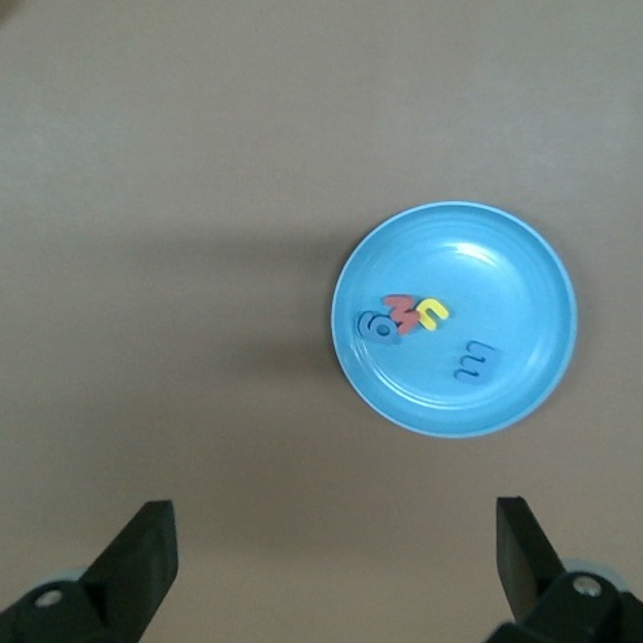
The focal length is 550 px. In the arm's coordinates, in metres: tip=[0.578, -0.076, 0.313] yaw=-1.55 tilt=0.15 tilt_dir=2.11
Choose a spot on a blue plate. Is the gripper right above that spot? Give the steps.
Blue plate: pixel (456, 304)
Where the gripper would land: (403, 311)
Gap right in the image ~ 0.044 m
Gap up in the image ~ 0.004 m
Image right, in the arm's axes = (cos(yaw), sin(yaw)) = (cos(-1.55), sin(-1.55)) = (0.021, -1.000)
Image up, in the arm's axes = (-sin(yaw), cos(yaw)) = (1.000, 0.021)
Move = gap right * image right + gap up * image up = 0.044 * (0.021, -1.000) + 0.004 * (1.000, 0.021) = (0.005, -0.044) m
Goal = tip + move = (0.578, -0.076) + (0.005, -0.044) = (0.583, -0.120) m
Length of the move = sqrt(0.005**2 + (-0.044)**2) = 0.044 m
Lined up (within 0.02 m)? 0.044 >= 0.02, so no
